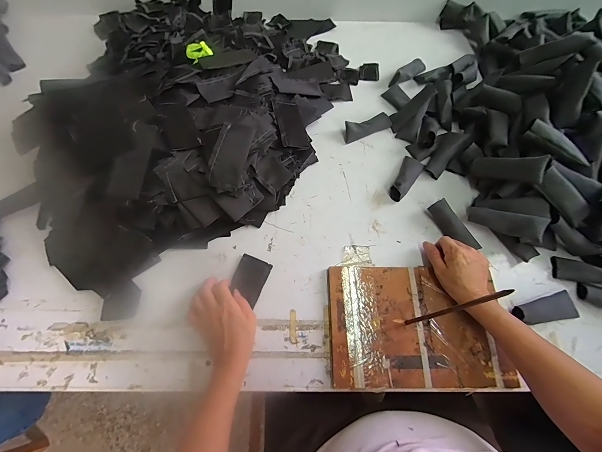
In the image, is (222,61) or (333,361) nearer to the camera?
(333,361)

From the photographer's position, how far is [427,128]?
56.0 cm

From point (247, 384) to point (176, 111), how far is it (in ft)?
1.503

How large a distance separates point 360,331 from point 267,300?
0.510 feet

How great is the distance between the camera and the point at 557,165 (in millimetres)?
437

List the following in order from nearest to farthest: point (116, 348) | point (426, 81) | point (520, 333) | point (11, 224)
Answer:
point (520, 333), point (116, 348), point (11, 224), point (426, 81)

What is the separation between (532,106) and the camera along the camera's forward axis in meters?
0.493

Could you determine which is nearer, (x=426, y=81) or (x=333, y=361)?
(x=333, y=361)

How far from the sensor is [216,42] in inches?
24.64

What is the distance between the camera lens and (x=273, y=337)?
16.89 inches

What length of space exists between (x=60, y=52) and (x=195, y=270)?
68.5cm

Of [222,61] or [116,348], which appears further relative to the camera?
[222,61]

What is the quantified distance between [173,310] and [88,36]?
29.56 inches

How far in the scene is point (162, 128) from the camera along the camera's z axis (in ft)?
1.409

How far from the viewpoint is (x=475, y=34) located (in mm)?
677

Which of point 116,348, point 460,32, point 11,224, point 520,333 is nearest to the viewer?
point 520,333

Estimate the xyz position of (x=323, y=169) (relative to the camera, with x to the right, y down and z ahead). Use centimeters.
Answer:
(4.6, -11.5, 55.7)

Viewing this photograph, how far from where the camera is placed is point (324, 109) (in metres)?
0.612

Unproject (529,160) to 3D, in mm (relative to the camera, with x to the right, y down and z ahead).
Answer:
(368, -106, 441)

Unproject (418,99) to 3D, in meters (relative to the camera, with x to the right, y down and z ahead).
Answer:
(0.244, -0.262, 0.568)

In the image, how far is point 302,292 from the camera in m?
0.456

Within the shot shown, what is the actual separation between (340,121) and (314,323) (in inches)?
16.71

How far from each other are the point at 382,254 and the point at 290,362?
23.5 cm
